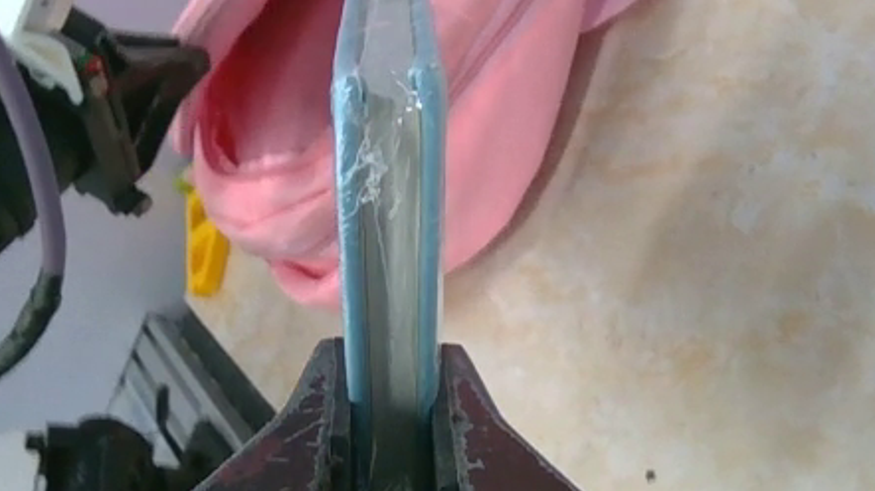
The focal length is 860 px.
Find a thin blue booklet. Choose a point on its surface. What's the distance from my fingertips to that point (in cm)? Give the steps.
Where the fingertips would meet: pixel (403, 354), depth ≈ 14.9 cm
Thin blue booklet: pixel (387, 131), depth ≈ 9.2 cm
Forward = object depth - fingertip depth = 9.2 - 14.9 = -5.7 cm
Right of the fingertips ≈ 0.0 cm
Down from the fingertips ≈ -3.2 cm
Total distance = sqrt(forward^2 + right^2 + down^2) = sqrt((-5.7)^2 + 0.0^2 + (-3.2)^2) = 6.5 cm
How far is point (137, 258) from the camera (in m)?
0.86
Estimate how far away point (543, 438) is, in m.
0.43
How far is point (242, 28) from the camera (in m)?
0.47
